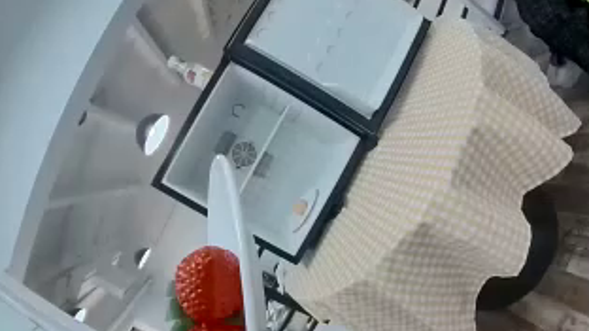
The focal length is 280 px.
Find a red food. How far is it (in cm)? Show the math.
Location: (206, 277)
Opposite edges: (207, 246), (207, 322)
Apparent size = 322 - 246 = 76 px
True size ≈ 3.5 cm
Distance = focal length × true size / apparent size = 280 × 3.5 / 76 = 12.9 cm
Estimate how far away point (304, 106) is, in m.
0.772
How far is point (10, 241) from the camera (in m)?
1.529
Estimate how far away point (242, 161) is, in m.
0.963
